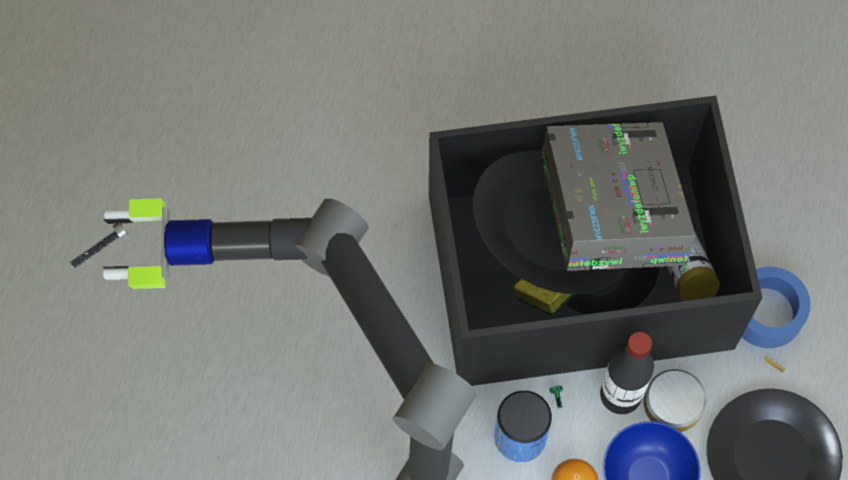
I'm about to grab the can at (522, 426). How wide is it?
0.07 m
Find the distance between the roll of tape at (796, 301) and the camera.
2.51 m
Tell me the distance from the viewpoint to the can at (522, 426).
2.36 m
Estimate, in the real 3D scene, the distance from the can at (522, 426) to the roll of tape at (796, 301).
0.46 m
